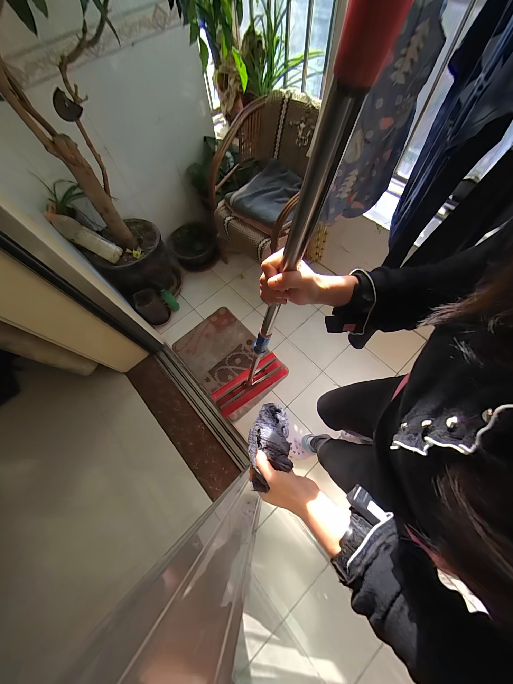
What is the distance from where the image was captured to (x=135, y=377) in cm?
121.9

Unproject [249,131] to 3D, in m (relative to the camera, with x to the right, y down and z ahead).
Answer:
(-0.037, -1.115, 1.197)

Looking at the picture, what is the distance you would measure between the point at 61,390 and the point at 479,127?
1599 millimetres

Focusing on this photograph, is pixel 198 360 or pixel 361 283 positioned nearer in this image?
pixel 361 283

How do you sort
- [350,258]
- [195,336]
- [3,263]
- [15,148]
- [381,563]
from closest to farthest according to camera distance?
[381,563], [3,263], [15,148], [350,258], [195,336]

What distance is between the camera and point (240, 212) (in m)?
1.185

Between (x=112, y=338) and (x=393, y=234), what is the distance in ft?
4.019

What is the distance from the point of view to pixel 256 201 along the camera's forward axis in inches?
44.17

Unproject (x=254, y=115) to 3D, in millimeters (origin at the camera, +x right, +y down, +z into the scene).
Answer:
(-9, -1047, 1047)

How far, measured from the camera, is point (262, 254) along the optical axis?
44.40 inches

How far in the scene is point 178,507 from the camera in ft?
3.134

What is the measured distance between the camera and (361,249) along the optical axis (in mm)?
1152

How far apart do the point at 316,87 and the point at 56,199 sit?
1264mm

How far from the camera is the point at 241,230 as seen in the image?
3.859 feet

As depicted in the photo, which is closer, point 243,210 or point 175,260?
point 243,210

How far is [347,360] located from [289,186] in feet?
3.106

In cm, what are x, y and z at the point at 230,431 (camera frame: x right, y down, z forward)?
(-12.8, 43.9, 110.5)

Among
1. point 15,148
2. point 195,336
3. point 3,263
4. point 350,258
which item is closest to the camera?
point 3,263

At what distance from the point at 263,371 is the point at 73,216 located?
3.847ft

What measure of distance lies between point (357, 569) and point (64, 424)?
133.4 centimetres

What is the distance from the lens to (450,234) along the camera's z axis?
0.485m

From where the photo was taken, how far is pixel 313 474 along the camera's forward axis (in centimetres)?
101.7

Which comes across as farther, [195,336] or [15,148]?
[195,336]
